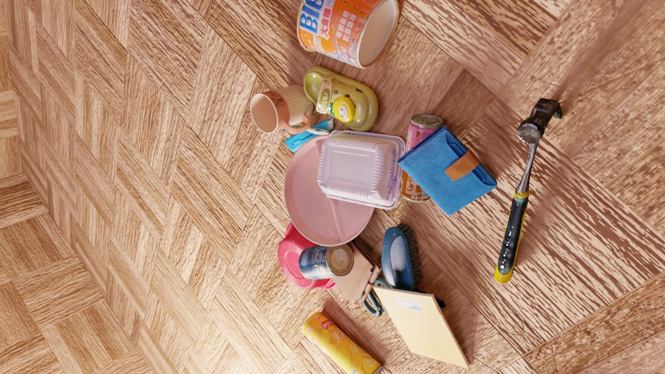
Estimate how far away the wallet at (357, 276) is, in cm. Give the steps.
Edge pixels: (366, 251), (343, 293)
True size across the view ≈ 10.7 cm
Size in the image = √((366 - 343)² + (293 - 251)²) = 48 px
Focal length ≈ 480 px
Distance from the camera = focal length · true size / size in the image = 480 · 10.7 / 48 = 107.0 cm
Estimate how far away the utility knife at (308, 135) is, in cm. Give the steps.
Edge pixels: (287, 146), (333, 121)
True size across the view ≈ 11.3 cm
Size in the image = √((333 - 287)² + (146 - 121)²) = 52 px
Distance from the camera = focal length · true size / size in the image = 480 · 11.3 / 52 = 104.3 cm
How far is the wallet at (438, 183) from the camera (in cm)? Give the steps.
Edge pixels: (421, 141), (475, 200)
True size across the view ≈ 13.0 cm
Size in the image = √((475 - 421)² + (200 - 141)²) = 80 px
Distance from the camera = focal length · true size / size in the image = 480 · 13.0 / 80 = 78.0 cm
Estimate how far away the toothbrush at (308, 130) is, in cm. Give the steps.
Edge pixels: (287, 131), (329, 133)
True size across the view ≈ 9.0 cm
Size in the image = √((329 - 287)² + (133 - 131)²) = 42 px
Distance from the camera = focal length · true size / size in the image = 480 · 9.0 / 42 = 102.9 cm
